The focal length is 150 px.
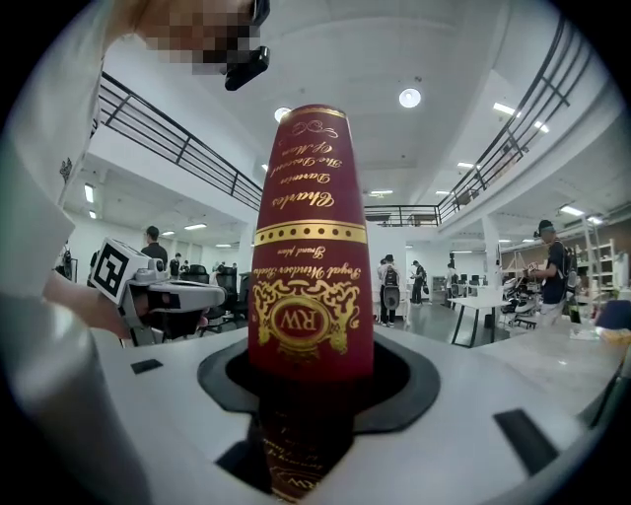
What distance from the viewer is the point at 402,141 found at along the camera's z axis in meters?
4.350

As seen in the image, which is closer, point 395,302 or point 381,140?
point 395,302

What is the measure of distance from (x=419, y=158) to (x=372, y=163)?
2.051 metres

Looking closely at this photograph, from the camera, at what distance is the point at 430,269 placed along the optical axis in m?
5.267

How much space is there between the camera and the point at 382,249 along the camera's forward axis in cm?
367.1

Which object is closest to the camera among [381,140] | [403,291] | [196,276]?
[196,276]

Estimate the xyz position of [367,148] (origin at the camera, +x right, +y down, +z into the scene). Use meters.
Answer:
(2.006, -4.174, 5.120)

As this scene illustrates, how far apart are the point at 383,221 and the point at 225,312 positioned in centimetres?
582.0

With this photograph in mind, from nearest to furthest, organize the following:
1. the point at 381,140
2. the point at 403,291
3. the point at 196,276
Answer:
the point at 196,276 < the point at 403,291 < the point at 381,140

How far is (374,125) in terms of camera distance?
403.5 centimetres

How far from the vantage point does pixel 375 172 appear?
6375 mm

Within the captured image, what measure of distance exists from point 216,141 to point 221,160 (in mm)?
622

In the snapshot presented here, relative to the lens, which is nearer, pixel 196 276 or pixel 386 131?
pixel 196 276

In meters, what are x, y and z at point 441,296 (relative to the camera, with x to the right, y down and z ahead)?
(5.047, 1.816, 4.899)

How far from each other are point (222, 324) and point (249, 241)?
220.3 centimetres

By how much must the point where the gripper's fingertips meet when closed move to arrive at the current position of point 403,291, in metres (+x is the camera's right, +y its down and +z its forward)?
(2.010, 0.866, 3.005)

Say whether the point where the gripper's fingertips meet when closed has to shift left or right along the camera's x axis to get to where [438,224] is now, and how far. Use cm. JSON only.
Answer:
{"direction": "right", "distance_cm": 457.5}

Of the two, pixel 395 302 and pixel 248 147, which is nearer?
pixel 395 302

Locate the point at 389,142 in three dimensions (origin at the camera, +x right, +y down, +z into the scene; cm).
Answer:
(275.6, -416.6, 457.2)

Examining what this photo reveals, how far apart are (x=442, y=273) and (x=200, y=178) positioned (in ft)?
27.490

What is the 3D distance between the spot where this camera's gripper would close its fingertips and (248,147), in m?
5.471

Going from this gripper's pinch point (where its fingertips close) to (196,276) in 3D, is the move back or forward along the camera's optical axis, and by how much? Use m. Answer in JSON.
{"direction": "forward", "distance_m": 1.958}

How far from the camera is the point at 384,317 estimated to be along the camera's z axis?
2.932m

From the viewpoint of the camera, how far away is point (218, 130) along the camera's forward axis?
8.866 feet

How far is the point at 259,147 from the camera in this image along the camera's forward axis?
410.0 centimetres

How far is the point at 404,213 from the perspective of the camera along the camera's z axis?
5.252m

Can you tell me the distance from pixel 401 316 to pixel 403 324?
440 millimetres
